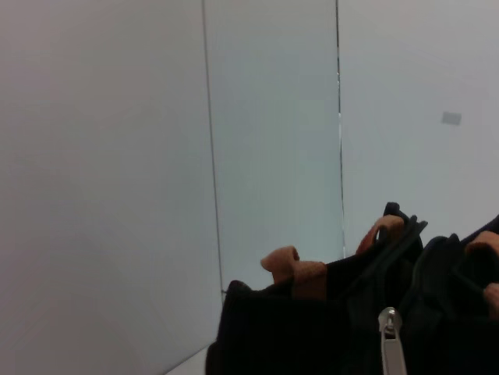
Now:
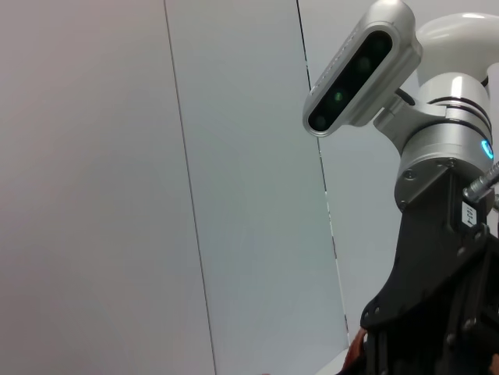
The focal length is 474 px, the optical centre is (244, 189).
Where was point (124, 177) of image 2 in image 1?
[141, 61]
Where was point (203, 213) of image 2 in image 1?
[217, 110]
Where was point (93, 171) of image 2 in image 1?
[110, 50]
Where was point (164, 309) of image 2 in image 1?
[174, 200]
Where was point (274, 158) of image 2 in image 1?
[292, 63]
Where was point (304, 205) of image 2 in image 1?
[317, 115]
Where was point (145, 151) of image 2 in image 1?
[163, 36]
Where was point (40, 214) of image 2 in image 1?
[57, 88]
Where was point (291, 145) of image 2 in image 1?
[311, 51]
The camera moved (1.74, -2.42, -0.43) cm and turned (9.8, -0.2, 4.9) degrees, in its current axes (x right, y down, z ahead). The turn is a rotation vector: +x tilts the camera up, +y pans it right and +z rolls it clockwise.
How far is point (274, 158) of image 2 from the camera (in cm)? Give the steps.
In image 1: (292, 63)
Lens distortion: small
Without the rotation = (292, 63) rotated by (-9.8, 0.2, -4.9) degrees = (285, 143)
Parallax in y = 143 − 158 = -15 px
Pixels from centre = 143 − 189 = -46 px
Depth = (focal length × move down − pixels from centre × move ahead) / parallax = (474 × (-2.42) − (-46) × (-0.43)) / (-15) = (-1147.08 − 19.78) / (-15) = -1166.86 / (-15) = 77.8 cm
